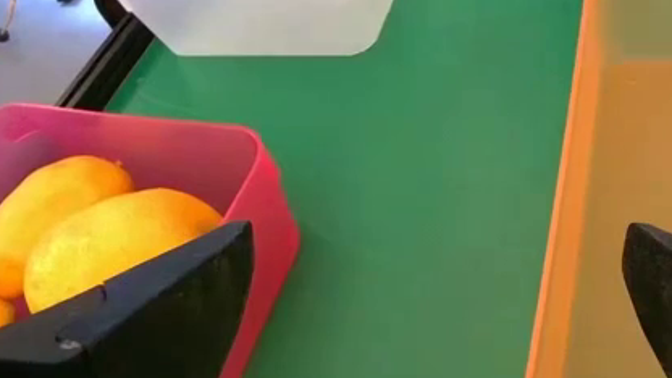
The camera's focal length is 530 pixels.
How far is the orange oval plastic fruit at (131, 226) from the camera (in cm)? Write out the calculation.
Real size ≈ 7.7 cm
Endpoints: (24, 279), (194, 197)
Size in the image = sqrt((194 - 24)^2 + (279 - 197)^2) = 189 px
Distance = focal length * real size / size in the image = 530 * 7.7 / 189 = 21.6 cm
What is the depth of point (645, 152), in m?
0.25
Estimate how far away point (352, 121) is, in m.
0.31
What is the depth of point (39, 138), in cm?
29.4
